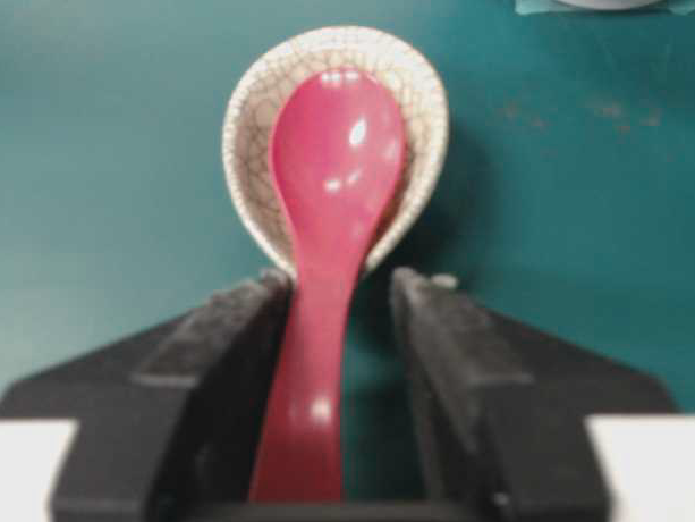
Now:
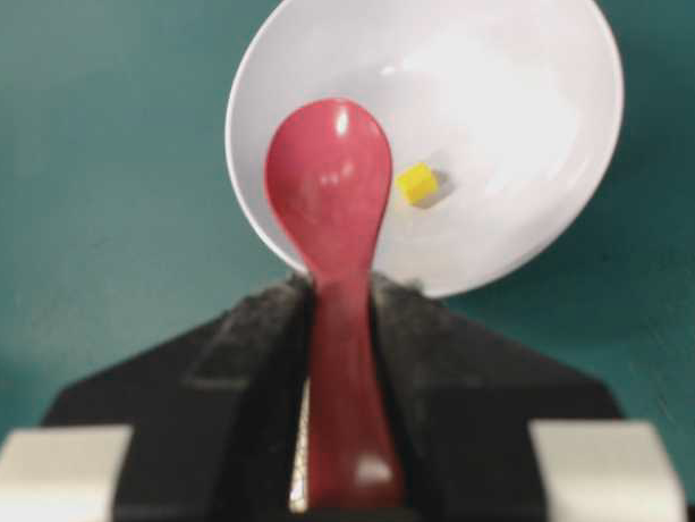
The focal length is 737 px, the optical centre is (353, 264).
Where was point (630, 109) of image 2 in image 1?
out of view
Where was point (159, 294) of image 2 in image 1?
[217, 10]
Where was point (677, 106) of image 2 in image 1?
out of view
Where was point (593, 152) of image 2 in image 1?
out of view
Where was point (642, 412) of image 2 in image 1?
out of view
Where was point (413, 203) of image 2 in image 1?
out of view
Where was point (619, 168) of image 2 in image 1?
out of view
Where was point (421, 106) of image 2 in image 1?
out of view
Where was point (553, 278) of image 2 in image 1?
out of view
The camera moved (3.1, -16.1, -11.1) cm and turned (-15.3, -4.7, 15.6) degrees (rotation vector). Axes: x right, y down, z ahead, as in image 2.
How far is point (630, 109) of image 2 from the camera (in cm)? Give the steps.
In image 1: out of view, so can't triangulate
Depth by eye ≈ 31.9 cm
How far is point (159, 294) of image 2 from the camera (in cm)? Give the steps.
In image 1: (217, 10)
Lens distortion: small
With the camera's turn undone = (217, 10) rotated by (15.3, 4.7, -15.6) degrees = (165, -183)
Disparity in y = -183 − 294 = -477 px
Pixels from centre = -183 − 264 = -447 px
Depth = (focal length × move down − pixels from centre × move ahead) / disparity = (737 × (-16.1) − (-447) × (-11.1)) / (-477) = (-11865.7 − 4961.7) / (-477) = -16827.4 / (-477) = 35.3 cm
